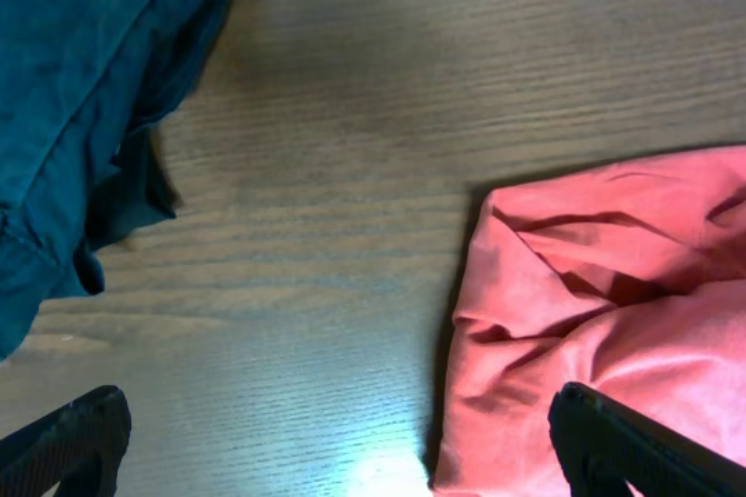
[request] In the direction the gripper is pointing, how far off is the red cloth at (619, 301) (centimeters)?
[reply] 16.6 cm
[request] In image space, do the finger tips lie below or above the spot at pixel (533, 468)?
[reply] above
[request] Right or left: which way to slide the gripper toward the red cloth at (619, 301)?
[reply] right
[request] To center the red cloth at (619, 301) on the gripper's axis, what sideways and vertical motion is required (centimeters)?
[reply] right by 17.4 cm, down by 8.0 cm
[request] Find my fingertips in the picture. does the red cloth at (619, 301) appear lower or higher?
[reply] higher
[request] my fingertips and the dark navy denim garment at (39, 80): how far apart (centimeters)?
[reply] 17.1 cm
